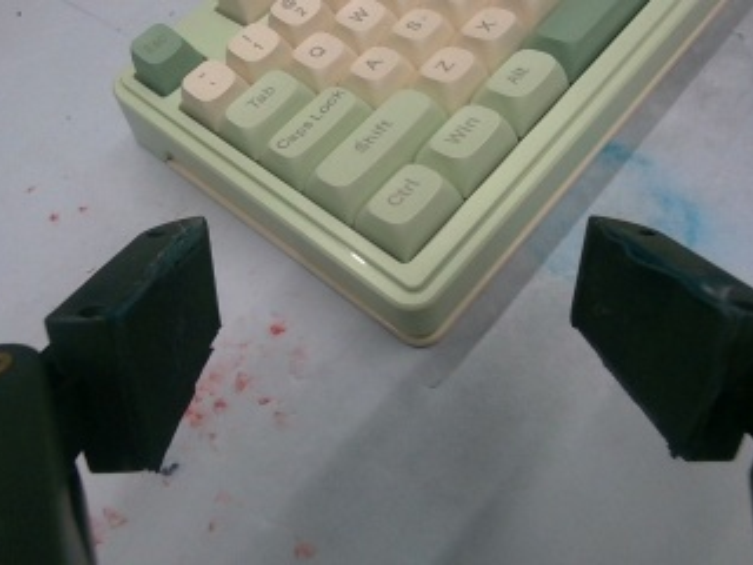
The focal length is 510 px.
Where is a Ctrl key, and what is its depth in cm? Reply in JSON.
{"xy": [412, 205], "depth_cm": 12.2}
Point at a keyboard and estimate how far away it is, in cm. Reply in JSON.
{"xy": [389, 125], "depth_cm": 13.5}
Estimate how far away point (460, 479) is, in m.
0.118
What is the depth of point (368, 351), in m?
0.138
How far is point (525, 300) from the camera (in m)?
0.135
